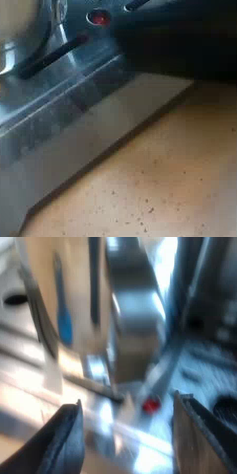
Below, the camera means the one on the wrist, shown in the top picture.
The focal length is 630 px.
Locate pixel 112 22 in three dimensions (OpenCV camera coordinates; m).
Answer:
(-0.003, -0.042, 0.278)

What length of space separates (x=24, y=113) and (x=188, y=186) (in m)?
0.089

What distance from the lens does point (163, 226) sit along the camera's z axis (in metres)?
0.280

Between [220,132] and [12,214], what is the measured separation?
0.115 meters

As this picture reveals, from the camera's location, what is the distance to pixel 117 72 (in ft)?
0.864

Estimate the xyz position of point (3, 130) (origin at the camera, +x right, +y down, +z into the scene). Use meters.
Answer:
(-0.043, 0.005, 0.241)

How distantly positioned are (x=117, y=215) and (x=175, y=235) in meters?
0.027

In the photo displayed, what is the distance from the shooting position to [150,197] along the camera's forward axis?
28.8 cm

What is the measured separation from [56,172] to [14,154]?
0.026 metres

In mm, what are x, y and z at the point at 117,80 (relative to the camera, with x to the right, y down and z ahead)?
(-1, -16, 263)

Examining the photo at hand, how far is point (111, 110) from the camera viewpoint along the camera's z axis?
0.265 m

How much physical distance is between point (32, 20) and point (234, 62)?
8.3 centimetres

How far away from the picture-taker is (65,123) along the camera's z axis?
0.819 ft

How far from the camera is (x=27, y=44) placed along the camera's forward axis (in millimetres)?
257

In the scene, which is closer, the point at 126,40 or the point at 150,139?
the point at 126,40

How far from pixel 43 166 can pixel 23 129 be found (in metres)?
0.017

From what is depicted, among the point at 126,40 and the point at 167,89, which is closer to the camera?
the point at 126,40

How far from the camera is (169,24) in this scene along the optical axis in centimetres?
22.6

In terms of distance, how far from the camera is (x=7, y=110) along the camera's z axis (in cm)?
24.6

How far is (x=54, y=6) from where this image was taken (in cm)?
26.2
